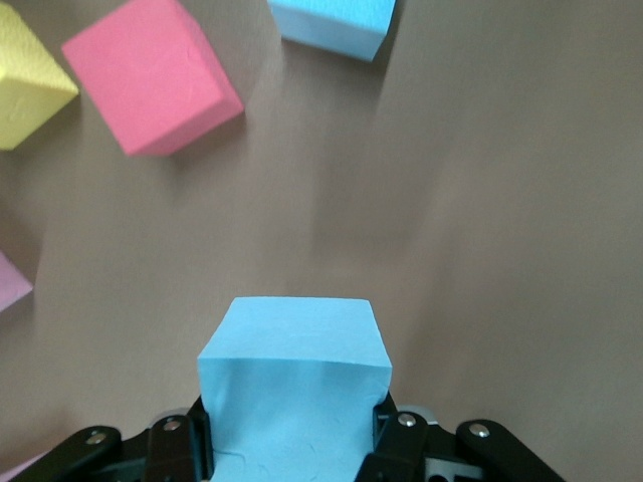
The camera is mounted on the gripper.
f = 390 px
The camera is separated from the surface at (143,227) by 10.5 inches.
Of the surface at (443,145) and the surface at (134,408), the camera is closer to the surface at (443,145).
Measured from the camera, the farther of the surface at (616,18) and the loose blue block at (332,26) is the surface at (616,18).
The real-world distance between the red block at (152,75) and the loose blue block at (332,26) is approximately 3.7 inches.
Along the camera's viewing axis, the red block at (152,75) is 7.4 inches out.
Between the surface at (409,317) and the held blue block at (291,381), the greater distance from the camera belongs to the surface at (409,317).
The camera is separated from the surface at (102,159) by 10.1 inches.
